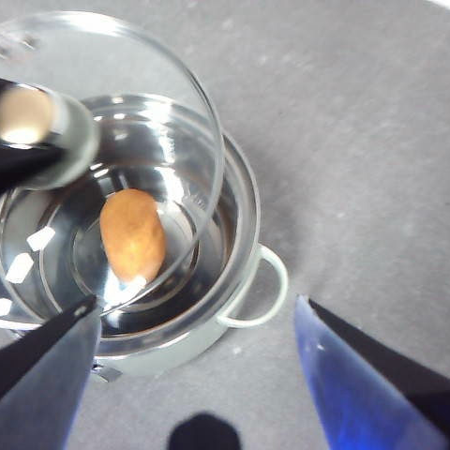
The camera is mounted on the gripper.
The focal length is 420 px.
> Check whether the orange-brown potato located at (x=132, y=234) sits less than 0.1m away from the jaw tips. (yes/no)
No
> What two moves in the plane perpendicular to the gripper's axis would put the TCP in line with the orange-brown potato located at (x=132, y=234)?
0.056m left, 0.069m down
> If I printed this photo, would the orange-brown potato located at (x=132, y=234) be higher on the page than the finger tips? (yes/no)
Yes
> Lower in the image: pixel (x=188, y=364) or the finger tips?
Pixel (x=188, y=364)
